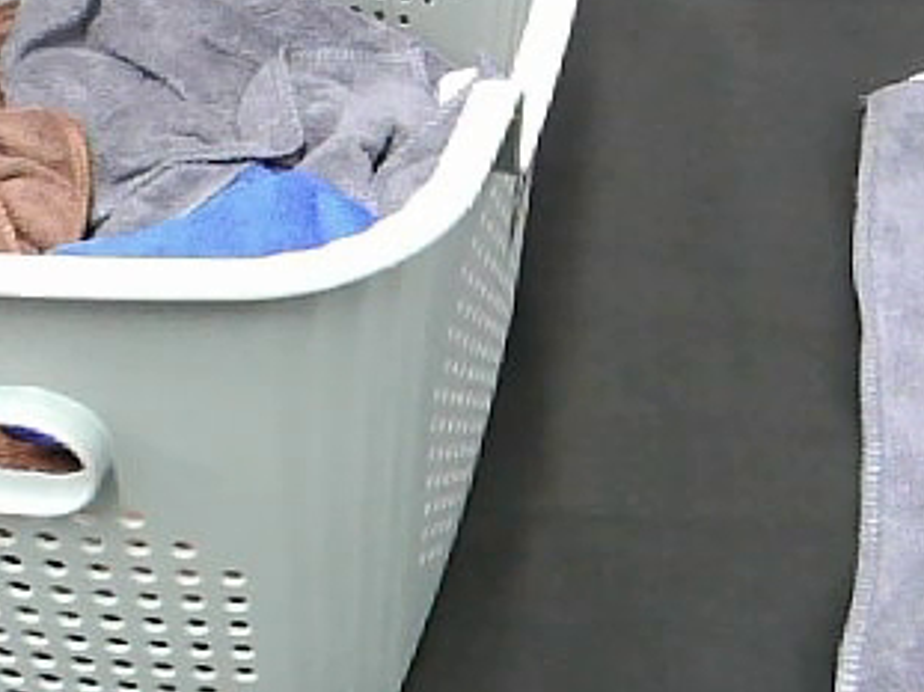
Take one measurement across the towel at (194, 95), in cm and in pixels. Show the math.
Real span: about 15.4 cm
Edge pixels: (7, 95), (438, 95)
Span in pixels = 438 - 7 = 431 px
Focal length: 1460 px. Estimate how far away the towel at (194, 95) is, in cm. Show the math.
Distance = focal length * real span / span in pixels = 1460 * 15.4 / 431 = 52.2 cm
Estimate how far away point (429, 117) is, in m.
0.52
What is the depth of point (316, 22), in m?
0.56
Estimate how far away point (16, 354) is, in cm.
26.8
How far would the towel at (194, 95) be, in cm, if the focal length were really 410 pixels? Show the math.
Distance = focal length * real span / span in pixels = 410 * 15.4 / 431 = 14.6 cm
